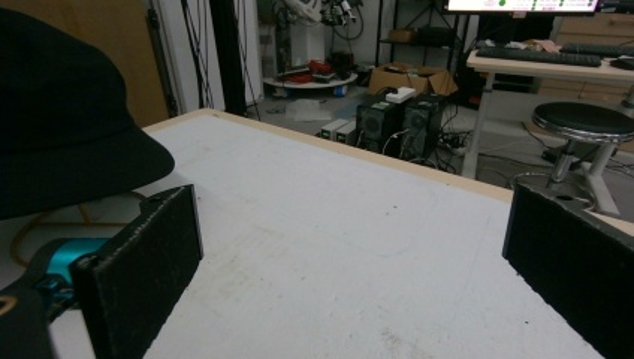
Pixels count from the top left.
As for point (367, 205) and point (296, 93), the farther away is point (296, 93).
Looking through the camera, point (157, 268) is about 7 cm away.
Looking at point (413, 99) and point (595, 274), the camera sits closer to point (595, 274).
Point (271, 187) sits 51 cm from the camera.
The camera's distance to point (144, 222) comes out to 7 cm.
